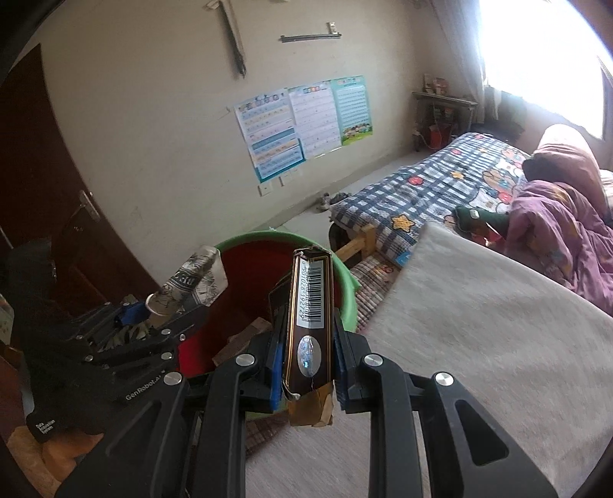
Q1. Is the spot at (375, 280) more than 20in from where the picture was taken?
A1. yes

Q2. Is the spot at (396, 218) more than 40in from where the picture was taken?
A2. no

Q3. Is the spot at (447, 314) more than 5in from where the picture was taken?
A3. yes

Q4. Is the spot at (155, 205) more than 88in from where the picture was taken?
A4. no

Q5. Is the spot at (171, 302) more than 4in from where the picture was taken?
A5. yes

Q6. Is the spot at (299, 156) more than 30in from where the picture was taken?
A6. yes

